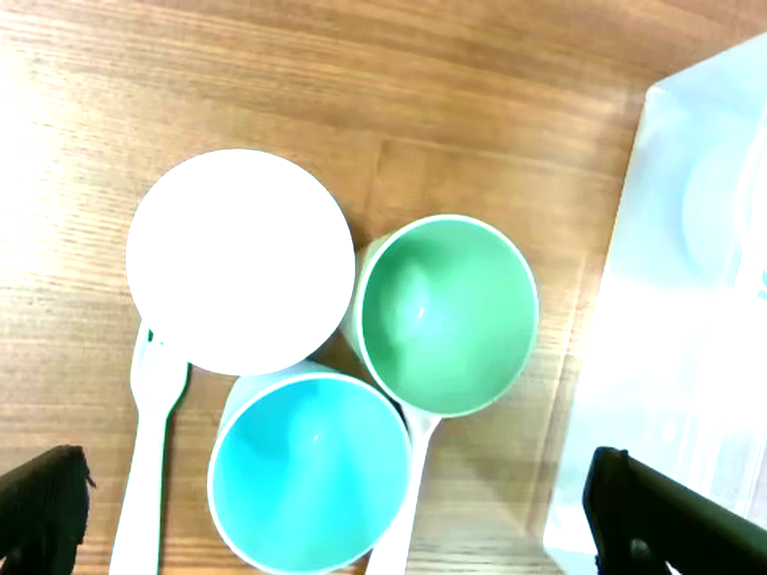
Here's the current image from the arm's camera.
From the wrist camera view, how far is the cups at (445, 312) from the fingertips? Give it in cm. 18
